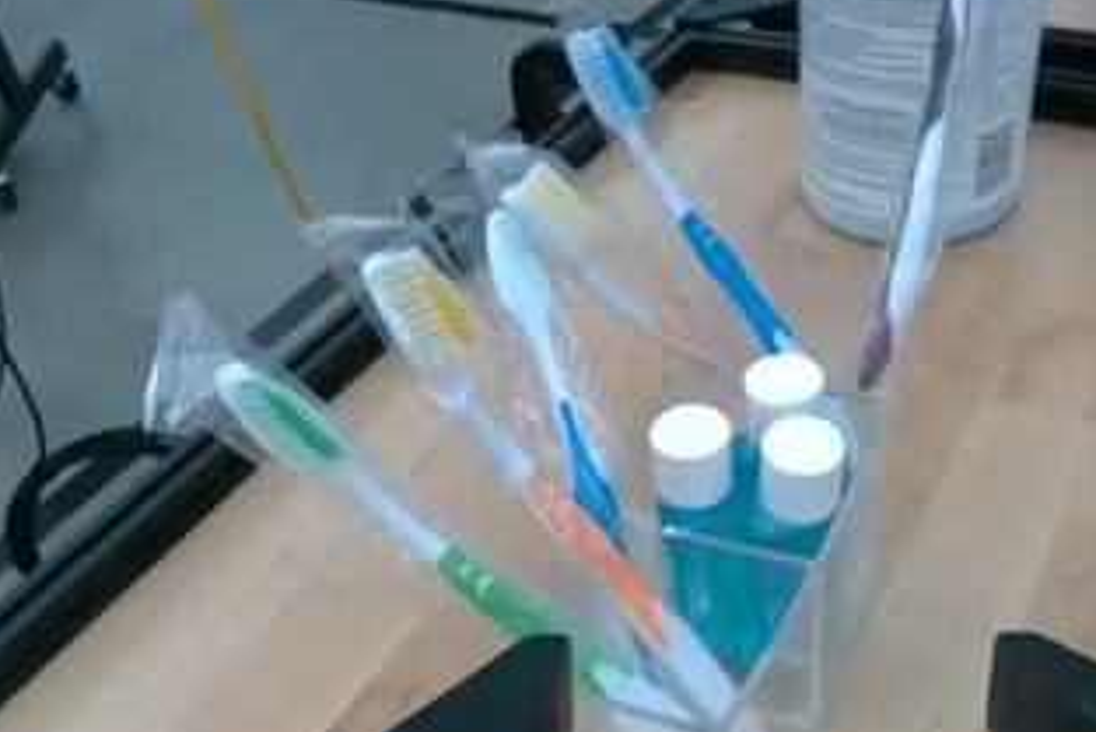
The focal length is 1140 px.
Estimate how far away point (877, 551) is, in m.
0.40
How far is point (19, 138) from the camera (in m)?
2.64
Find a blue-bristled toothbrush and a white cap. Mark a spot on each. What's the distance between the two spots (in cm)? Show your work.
Blue-bristled toothbrush: pixel (516, 271), depth ≈ 29.8 cm
White cap: pixel (807, 446), depth ≈ 30.0 cm
Difference in the image plane ≈ 8.9 cm
Depth difference = 30.0 − 29.8 = 0.2 cm
Straight-line distance = √(difference in the image plane² + depth difference²) = √(8.9² + 0.2²) = 8.9 cm
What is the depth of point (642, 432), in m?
0.45
